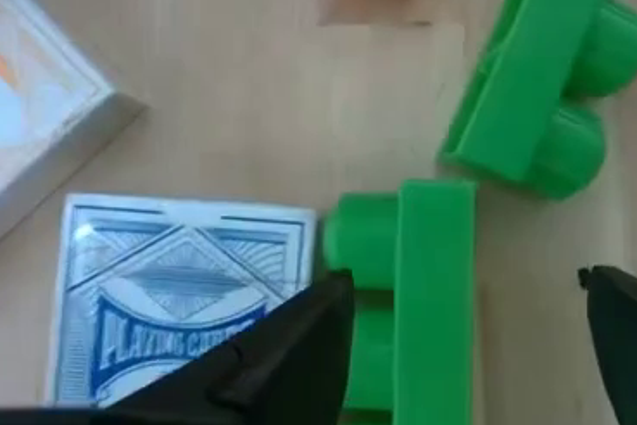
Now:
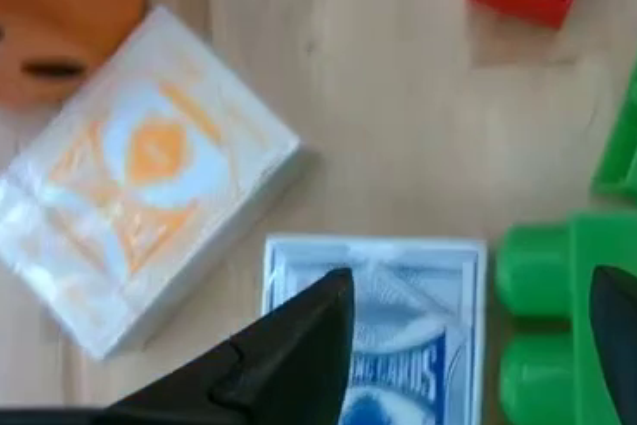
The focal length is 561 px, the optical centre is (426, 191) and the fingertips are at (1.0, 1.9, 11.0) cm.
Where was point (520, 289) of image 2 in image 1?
[345, 260]
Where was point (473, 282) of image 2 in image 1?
[298, 252]
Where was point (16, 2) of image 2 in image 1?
out of view
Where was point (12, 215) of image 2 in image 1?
out of view
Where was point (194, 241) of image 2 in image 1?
out of view
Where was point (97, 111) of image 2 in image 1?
out of view
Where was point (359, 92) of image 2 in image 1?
[193, 39]
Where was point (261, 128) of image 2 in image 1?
[66, 71]
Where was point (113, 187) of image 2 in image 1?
out of view
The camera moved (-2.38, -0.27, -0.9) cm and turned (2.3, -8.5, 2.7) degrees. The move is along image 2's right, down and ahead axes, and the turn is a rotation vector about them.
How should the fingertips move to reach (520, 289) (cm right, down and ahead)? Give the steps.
Same point in image 1: (345, 260)
Lens distortion: small
With the camera's turn undone = (345, 260) rotated by (-2.3, 8.5, -2.7) degrees = (432, 284)
Parallax in x = 432 - 520 = -88 px
Pixels from centre = 432 - 426 = 6 px
Depth = (focal length × move right - pixels from centre × move ahead) / parallax = (561 × (-2.38) - 6 × (-0.9)) / (-88) = (-1335.18 - (-5.4)) / (-88) = -1329.78 / (-88) = 15.1 cm
Right of the camera = (x - centre x) × depth / focal length = (520 - 426) × 15.1 / 561 = 2.5 cm
Down from the camera = (y - centre y) × depth / focal length = (289 - 191) × 15.1 / 561 = 2.6 cm
From the fingertips = (right, down, depth) - fingertips = (2.5, 2.6, 15.1) - (1.0, 1.9, 11.0) = (1.5, 0.7, 4.1) cm
Is that point where the fingertips would close? no
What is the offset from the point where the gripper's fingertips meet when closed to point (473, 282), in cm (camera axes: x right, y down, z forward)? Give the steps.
Same point in image 1: (298, 252)
Lens distortion: small
With the camera's turn undone = (298, 252) rotated by (-2.3, 8.5, -2.7) degrees = (386, 277)
Parallax in x = 386 - 473 = -87 px
Pixels from centre = 386 - 426 = -40 px
Depth = (focal length × move right - pixels from centre × move ahead) / parallax = (561 × (-2.38) - (-40) × (-0.9)) / (-87) = (-1335.18 - 36) / (-87) = -1371.18 / (-87) = 15.8 cm
Right of the camera = (x - centre x) × depth / focal length = (473 - 426) × 15.8 / 561 = 1.3 cm
Down from the camera = (y - centre y) × depth / focal length = (282 - 191) × 15.8 / 561 = 2.6 cm
From the fingertips = (right, down, depth) - fingertips = (1.3, 2.6, 15.8) - (1.0, 1.9, 11.0) = (0.3, 0.7, 4.8) cm
Is that point where the fingertips would close? no
